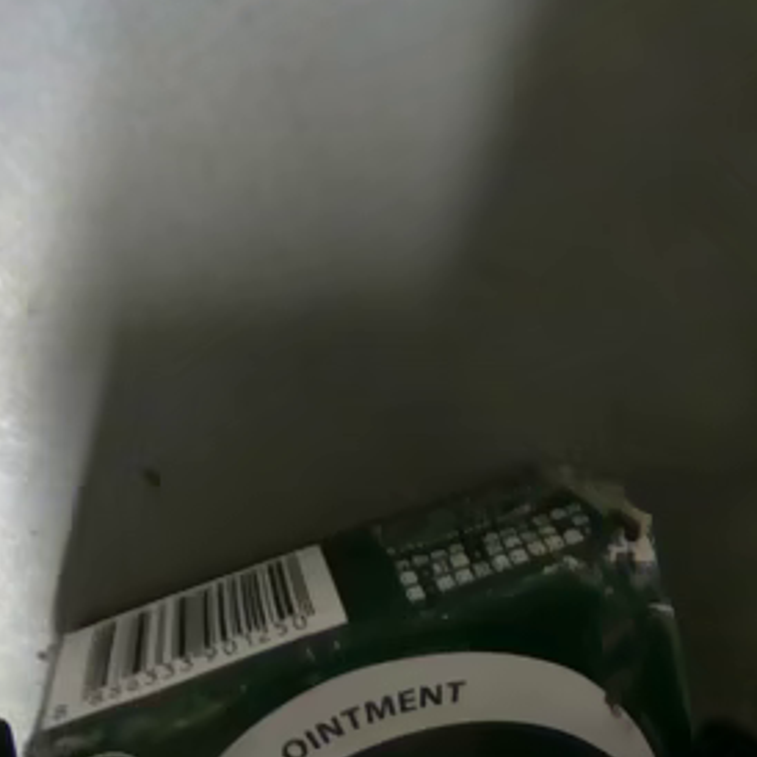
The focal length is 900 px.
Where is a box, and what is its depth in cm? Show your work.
Pixel: (357, 741)
Edge pixels: (30, 746), (683, 704)
Span in pixels = sqrt((683 - 30)^2 + (746 - 704)^2) = 654 px
Real span ≈ 6.4 cm
Depth = focal length * real span / span in pixels = 900 * 6.4 / 654 = 8.8 cm
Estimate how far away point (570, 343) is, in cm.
9.8
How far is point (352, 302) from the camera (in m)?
0.094
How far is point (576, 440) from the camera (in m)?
0.102
